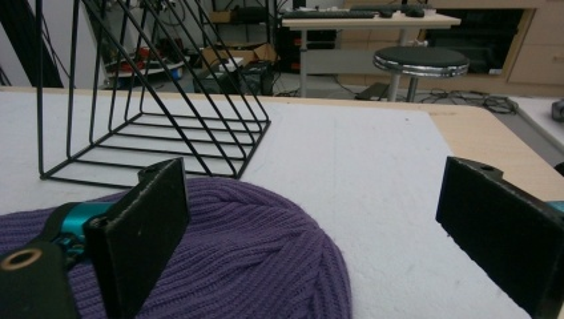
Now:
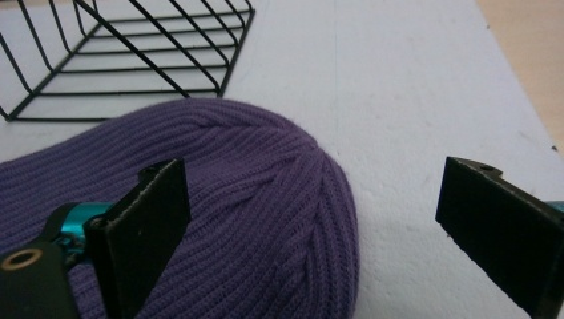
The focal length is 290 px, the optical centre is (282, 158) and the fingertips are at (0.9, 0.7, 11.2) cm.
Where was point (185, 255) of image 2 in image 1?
[195, 307]
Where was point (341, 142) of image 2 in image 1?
[337, 230]
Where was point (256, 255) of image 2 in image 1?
[260, 312]
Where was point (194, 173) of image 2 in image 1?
[211, 237]
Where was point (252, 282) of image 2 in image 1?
out of view
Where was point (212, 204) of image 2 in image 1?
[225, 263]
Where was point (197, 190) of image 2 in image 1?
[213, 251]
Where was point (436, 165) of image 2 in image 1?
[418, 257]
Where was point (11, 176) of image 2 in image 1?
[38, 222]
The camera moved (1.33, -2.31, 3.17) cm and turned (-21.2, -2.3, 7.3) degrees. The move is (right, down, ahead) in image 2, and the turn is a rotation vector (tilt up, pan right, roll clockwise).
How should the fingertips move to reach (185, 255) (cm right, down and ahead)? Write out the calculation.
In image 1: (195, 307)
Lens distortion: small
Corrected for the turn = (195, 307) rotated by (21.2, 2.3, -7.3) degrees = (227, 196)
Parallax in y = 196 - 255 = -59 px
Pixels from centre = 196 - 158 = 38 px
Depth = (focal length · move down - pixels from centre · move ahead) / parallax = (290 · (-2.31) - 38 · 3.17) / (-59) = (-669.9 - 120.46) / (-59) = -790.36 / (-59) = 13.4 cm
Right of the camera = (x - centre x) · depth / focal length = (185 - 282) · 13.4 / 290 = -4.5 cm
Down from the camera = (y - centre y) · depth / focal length = (255 - 158) · 13.4 / 290 = 4.5 cm
Offset = (right, down, depth) - fingertips = (-4.5, 4.5, 13.4) - (0.9, 0.7, 11.2) = (-5.4, 3.8, 2.2) cm
Between the fingers? no
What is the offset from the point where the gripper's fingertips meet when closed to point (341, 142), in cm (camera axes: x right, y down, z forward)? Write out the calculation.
In image 1: (337, 230)
Lens distortion: small
Corrected for the turn = (337, 230) rotated by (21.2, 2.3, -7.3) degrees = (350, 113)
Parallax in y = 113 - 142 = -29 px
Pixels from centre = 113 - 158 = -45 px
Depth = (focal length · move down - pixels from centre · move ahead) / parallax = (290 · (-2.31) - (-45) · 3.17) / (-29) = (-669.9 - (-142.65)) / (-29) = -527.25 / (-29) = 18.2 cm
Right of the camera = (x - centre x) · depth / focal length = (341 - 282) · 18.2 / 290 = 3.7 cm
Down from the camera = (y - centre y) · depth / focal length = (142 - 158) · 18.2 / 290 = -1.0 cm
Offset = (right, down, depth) - fingertips = (3.7, -1.0, 18.2) - (0.9, 0.7, 11.2) = (2.8, -1.7, 7.0) cm
Between the fingers? no
